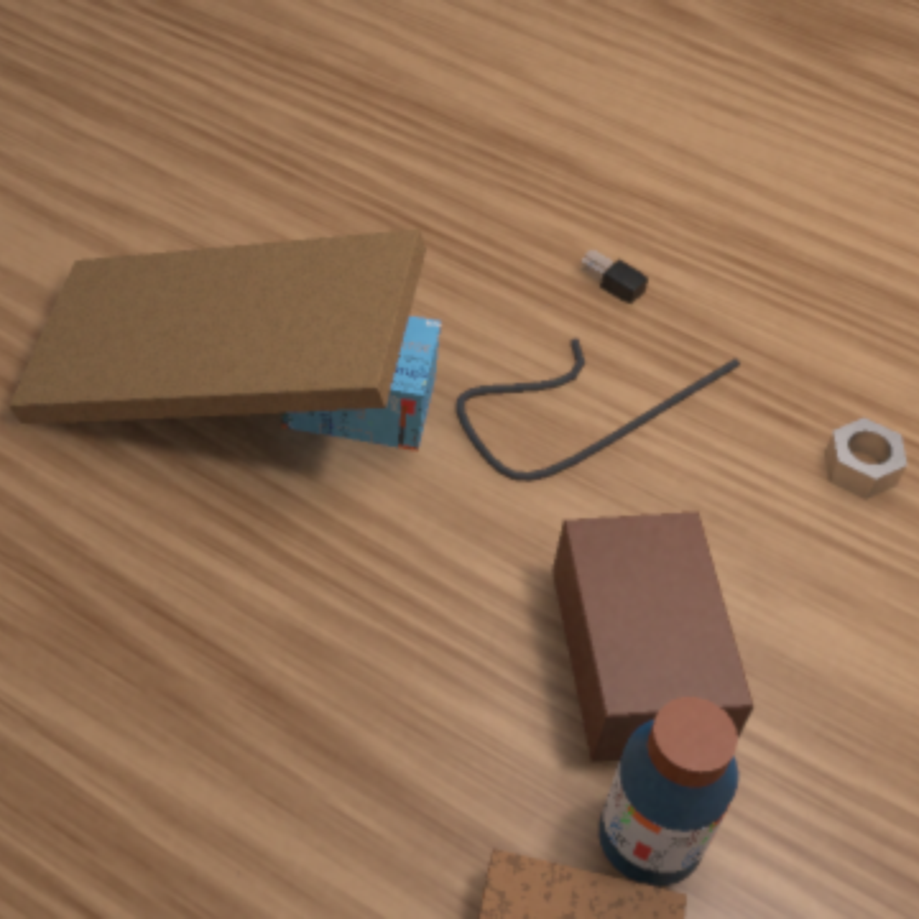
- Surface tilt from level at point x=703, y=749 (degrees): 0°
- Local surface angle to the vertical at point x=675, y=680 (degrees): 90°
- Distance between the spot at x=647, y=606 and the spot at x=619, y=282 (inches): 9 inches
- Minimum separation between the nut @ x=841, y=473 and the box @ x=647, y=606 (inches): 4 inches
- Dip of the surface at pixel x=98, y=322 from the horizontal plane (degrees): 19°
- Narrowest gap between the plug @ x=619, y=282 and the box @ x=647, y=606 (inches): 6 inches
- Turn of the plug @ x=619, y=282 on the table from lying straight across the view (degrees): 39°
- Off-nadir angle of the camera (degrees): 38°
